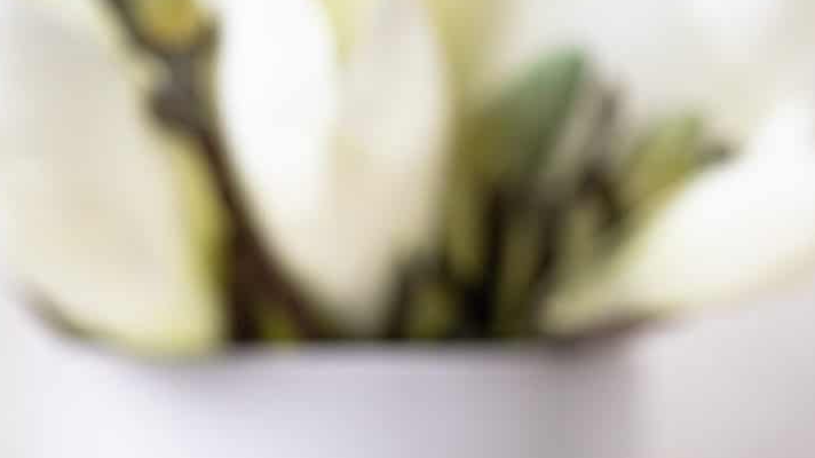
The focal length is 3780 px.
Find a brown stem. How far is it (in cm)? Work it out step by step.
Pixel: (243, 234)
Edge pixels: (168, 55), (295, 339)
Size in pixels = sqrt((295 - 168)**2 + (339 - 55)**2) = 311 px
Real size ~ 5.9 cm
Depth = focal length * real size / size in pixels = 3780 * 5.9 / 311 = 71.7 cm
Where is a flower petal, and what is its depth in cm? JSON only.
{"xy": [333, 125], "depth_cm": 68.5}
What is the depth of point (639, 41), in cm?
73.6
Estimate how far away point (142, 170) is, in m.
0.699
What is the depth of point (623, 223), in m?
0.743
